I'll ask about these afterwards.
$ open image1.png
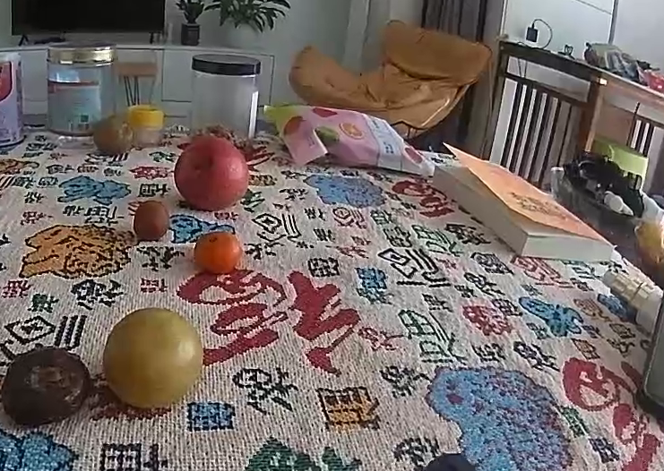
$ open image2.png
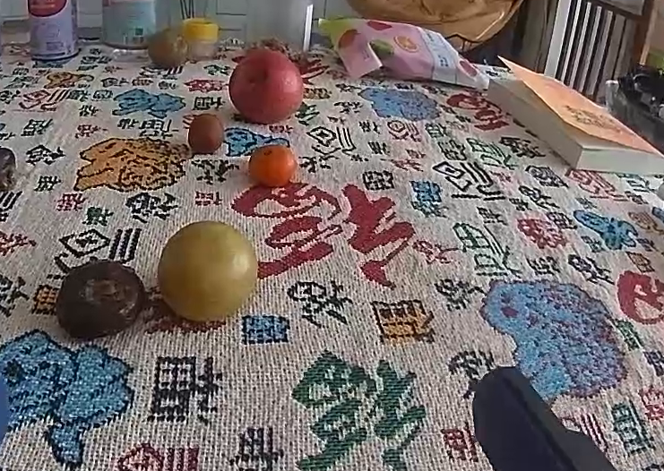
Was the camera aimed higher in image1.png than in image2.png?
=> yes
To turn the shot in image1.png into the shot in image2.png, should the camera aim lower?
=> yes
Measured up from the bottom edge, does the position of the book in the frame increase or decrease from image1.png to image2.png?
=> increase
